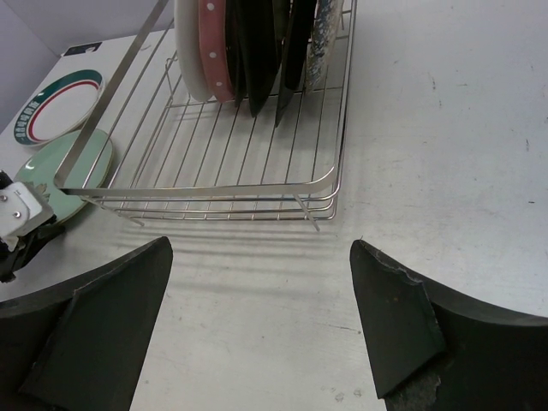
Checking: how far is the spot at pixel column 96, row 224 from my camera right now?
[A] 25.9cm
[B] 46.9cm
B
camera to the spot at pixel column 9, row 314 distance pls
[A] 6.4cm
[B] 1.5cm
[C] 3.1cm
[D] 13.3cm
A
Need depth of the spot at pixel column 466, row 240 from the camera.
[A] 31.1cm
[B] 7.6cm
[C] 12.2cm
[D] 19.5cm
A
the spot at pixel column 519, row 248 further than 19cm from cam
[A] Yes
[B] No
A
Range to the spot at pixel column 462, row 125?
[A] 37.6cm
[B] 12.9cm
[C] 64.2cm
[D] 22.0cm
A
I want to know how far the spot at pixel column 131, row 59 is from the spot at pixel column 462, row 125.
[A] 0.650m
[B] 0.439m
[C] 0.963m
B
